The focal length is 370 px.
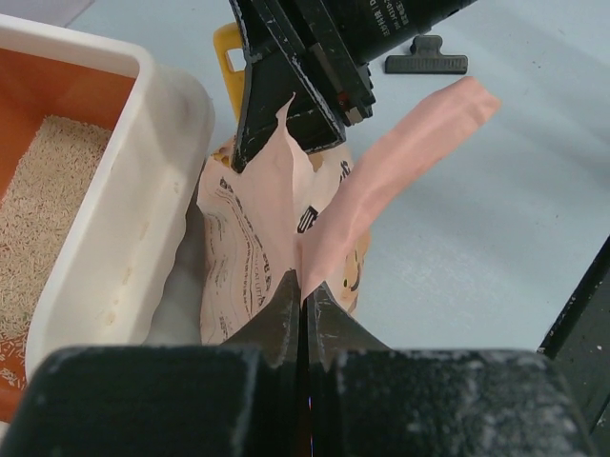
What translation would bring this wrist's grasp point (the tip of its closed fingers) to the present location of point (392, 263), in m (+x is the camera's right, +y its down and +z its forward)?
(0.094, 0.017, 0.259)

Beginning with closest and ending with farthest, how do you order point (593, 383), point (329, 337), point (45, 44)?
1. point (329, 337)
2. point (45, 44)
3. point (593, 383)

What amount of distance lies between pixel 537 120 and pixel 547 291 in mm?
207

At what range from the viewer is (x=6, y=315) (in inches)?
15.54

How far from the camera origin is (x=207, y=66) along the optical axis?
1.563 ft

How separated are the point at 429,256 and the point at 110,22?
0.518 metres

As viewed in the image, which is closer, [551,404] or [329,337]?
[551,404]

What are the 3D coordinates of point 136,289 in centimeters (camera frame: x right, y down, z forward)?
(-13.7, 4.7, 29.7)

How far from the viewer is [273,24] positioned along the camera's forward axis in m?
0.175

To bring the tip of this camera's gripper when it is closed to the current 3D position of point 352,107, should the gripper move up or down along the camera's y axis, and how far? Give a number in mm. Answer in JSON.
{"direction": "up", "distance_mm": 84}

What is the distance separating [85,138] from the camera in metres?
0.445

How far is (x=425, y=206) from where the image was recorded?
423 mm

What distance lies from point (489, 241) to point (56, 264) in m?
0.405

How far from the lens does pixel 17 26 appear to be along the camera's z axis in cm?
29.5

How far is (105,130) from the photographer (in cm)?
44.7

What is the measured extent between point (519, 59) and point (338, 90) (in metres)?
0.396

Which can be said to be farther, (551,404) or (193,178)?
(193,178)

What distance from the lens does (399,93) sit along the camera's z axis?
461mm

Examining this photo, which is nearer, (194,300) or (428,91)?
(194,300)

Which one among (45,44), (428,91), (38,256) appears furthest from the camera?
(428,91)

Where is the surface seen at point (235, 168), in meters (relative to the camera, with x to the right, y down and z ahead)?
(-0.047, -0.041, 0.242)

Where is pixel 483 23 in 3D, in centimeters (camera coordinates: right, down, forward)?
(23.0, -27.3, 48.3)

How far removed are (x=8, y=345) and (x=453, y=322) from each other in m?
0.469

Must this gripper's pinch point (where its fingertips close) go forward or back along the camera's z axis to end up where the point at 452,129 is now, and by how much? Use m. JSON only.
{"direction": "back", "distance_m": 0.040}

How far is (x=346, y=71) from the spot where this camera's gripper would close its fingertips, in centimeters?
10.5

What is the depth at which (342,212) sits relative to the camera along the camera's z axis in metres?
0.109

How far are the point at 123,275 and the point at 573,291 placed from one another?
1.458ft
